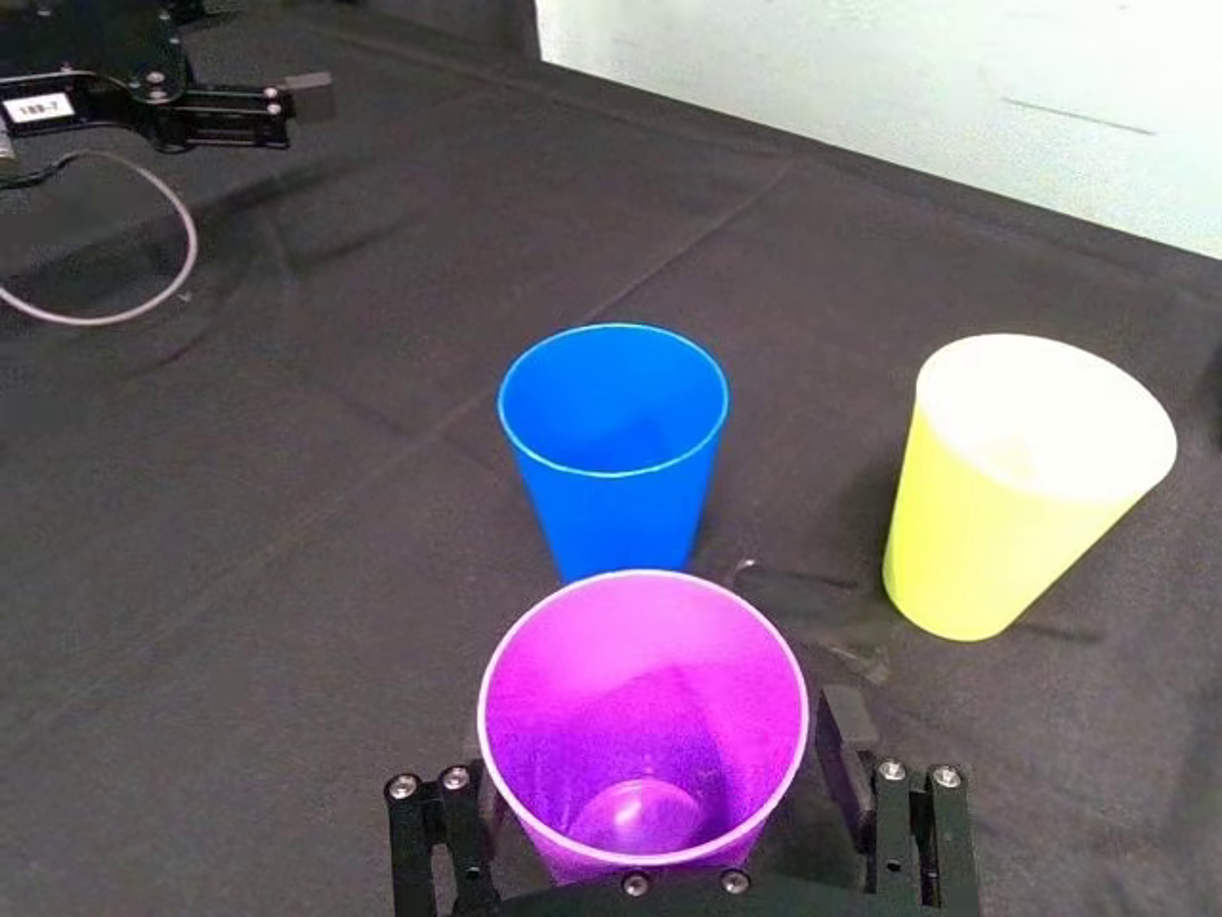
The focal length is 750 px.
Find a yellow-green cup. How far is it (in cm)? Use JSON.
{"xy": [1037, 440], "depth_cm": 22.3}
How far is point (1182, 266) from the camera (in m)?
0.381
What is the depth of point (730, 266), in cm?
39.8
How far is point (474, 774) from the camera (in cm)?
15.0
